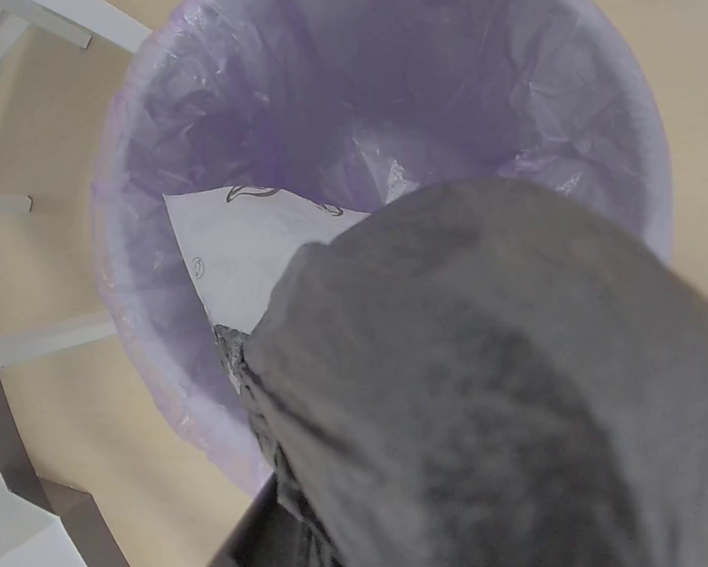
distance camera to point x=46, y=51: 44 centimetres.
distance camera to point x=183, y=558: 51 centimetres.
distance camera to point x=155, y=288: 15 centimetres.
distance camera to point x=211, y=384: 15 centimetres.
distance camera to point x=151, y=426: 47 centimetres.
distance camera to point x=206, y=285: 15 centimetres.
